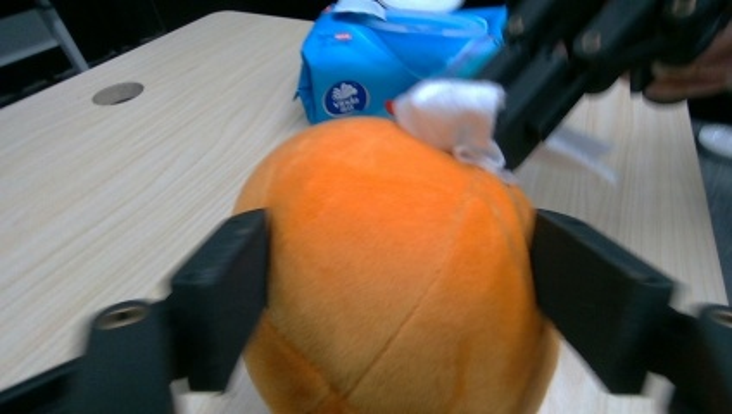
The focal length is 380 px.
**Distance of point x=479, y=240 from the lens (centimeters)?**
8.4cm

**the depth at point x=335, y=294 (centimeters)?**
8.1cm

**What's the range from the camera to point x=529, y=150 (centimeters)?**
12.4cm

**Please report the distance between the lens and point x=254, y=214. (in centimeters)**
8.9cm

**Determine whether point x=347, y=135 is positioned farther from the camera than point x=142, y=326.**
Yes

